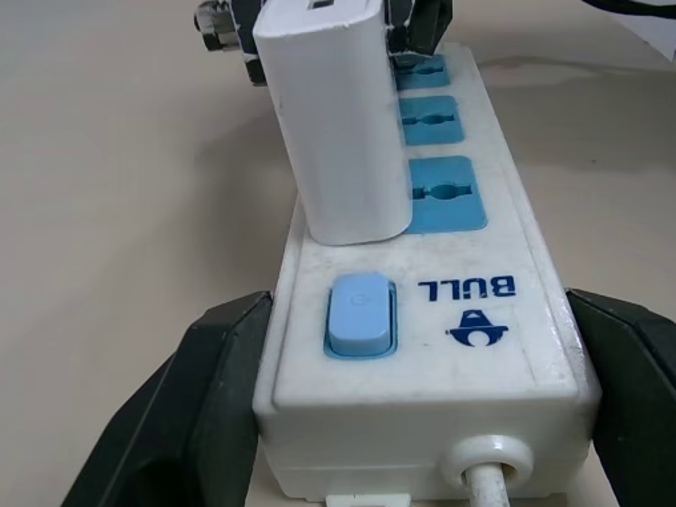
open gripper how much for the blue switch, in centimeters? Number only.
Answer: 1.1
